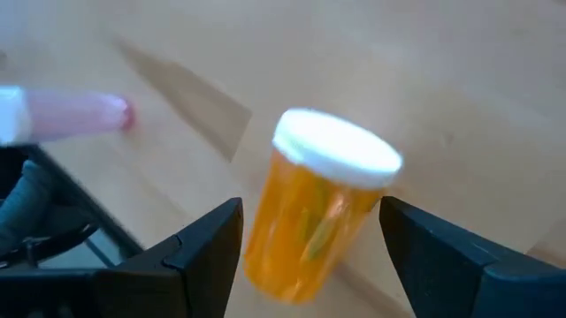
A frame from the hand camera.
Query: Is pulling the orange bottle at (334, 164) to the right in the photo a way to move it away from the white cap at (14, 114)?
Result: Yes
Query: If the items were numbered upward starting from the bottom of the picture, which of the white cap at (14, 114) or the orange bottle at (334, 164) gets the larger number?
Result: The white cap
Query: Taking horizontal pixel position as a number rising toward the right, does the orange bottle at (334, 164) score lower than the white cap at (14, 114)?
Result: No
